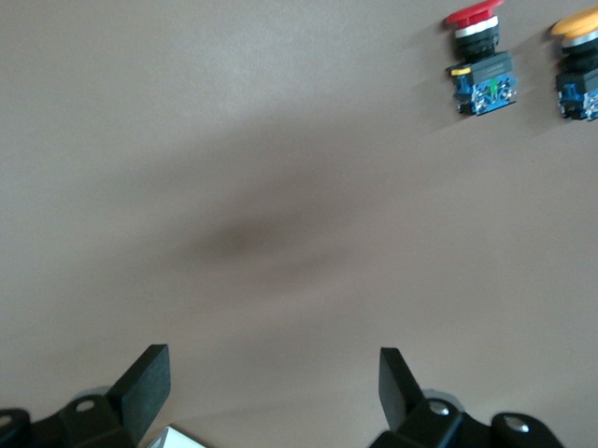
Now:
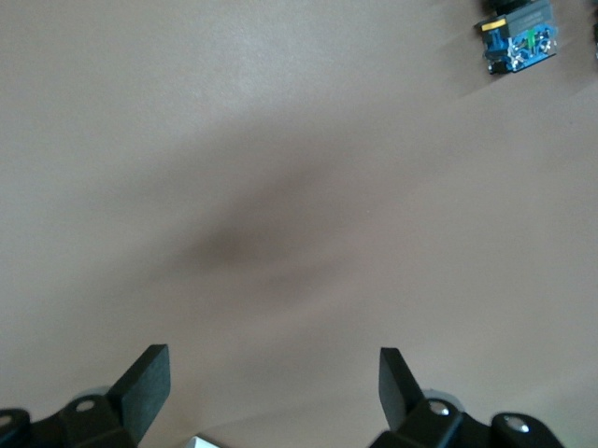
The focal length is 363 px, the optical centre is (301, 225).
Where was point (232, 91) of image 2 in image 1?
[219, 113]
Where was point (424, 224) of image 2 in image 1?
[392, 245]
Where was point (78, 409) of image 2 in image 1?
on the gripper
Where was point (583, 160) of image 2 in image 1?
[542, 196]
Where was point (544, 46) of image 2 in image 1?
[505, 93]
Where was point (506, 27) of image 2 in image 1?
[471, 75]
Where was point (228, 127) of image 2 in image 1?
[214, 145]
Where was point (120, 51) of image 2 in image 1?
[119, 71]
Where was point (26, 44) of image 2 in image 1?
[34, 59]
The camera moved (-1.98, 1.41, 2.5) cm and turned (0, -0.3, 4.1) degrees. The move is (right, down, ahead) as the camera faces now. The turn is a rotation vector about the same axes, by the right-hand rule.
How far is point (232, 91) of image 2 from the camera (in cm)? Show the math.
Same point in image 1: (219, 113)
Lens distortion: small
With the camera's turn undone = (219, 113) rotated by (0, 0.3, -4.1) degrees = (213, 119)
Parallax in y = 119 - 91 = 28 px
Pixels from centre = 119 - 225 = -106 px
Depth = (focal length * move down - pixels from centre * move ahead) / parallax = (363 * 1.41 - (-106) * 2.5) / 28 = (511.83 - (-265)) / 28 = 776.83 / 28 = 27.7 cm
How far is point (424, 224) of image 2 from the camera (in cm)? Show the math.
Same point in image 1: (392, 245)
Lens distortion: small
With the camera's turn undone = (392, 245) rotated by (0, 0.3, -4.1) degrees = (395, 238)
Parallax in x = 395 - 424 = -29 px
Pixels from centre = 395 - 301 = 94 px
Depth = (focal length * move right - pixels from centre * move ahead) / parallax = (363 * (-1.98) - 94 * 2.5) / (-29) = (-718.74 - 235) / (-29) = -953.74 / (-29) = 32.9 cm
